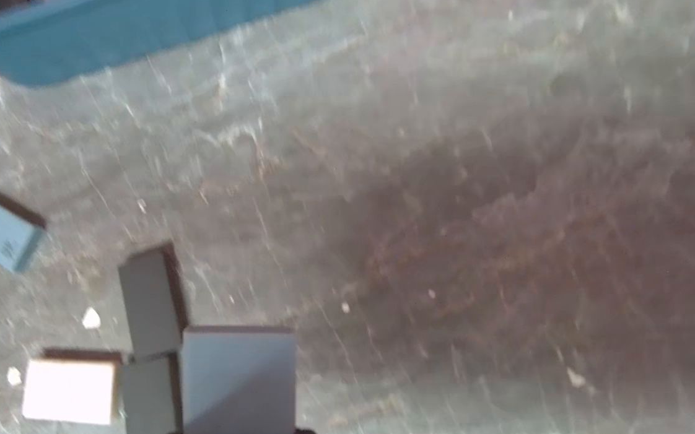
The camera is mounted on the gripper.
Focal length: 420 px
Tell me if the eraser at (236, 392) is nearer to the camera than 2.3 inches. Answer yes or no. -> no
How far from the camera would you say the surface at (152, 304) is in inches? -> 7.1 inches
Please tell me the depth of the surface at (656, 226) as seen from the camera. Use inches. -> 8.6 inches
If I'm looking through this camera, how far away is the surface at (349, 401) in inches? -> 7.5 inches
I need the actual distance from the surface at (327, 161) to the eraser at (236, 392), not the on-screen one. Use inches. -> 5.5 inches
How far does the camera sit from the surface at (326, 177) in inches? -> 8.3 inches
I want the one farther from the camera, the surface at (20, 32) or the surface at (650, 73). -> the surface at (650, 73)
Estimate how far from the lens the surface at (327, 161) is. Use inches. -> 8.4 inches
